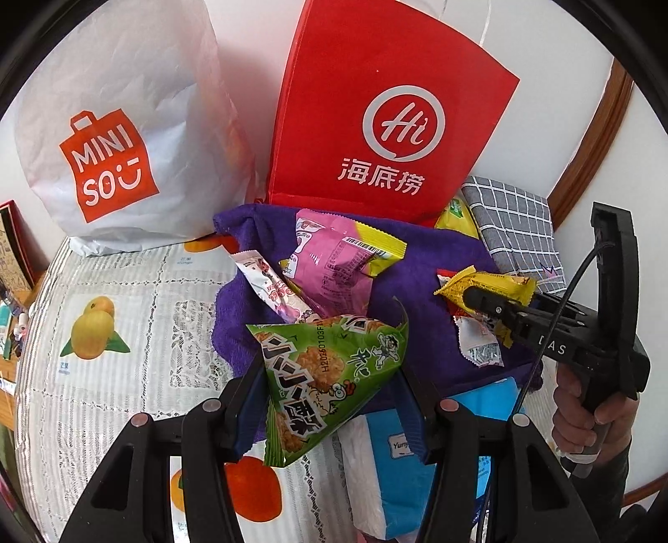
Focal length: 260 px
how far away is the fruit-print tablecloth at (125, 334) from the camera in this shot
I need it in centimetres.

16.8 centimetres.

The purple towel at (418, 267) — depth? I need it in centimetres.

30.4 centimetres.

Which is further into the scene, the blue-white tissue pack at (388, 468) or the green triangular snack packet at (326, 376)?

The blue-white tissue pack.

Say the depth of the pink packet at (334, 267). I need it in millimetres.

188 millimetres.

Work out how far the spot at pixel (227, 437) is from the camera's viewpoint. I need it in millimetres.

62 millimetres.

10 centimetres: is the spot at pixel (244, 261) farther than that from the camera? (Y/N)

Y.

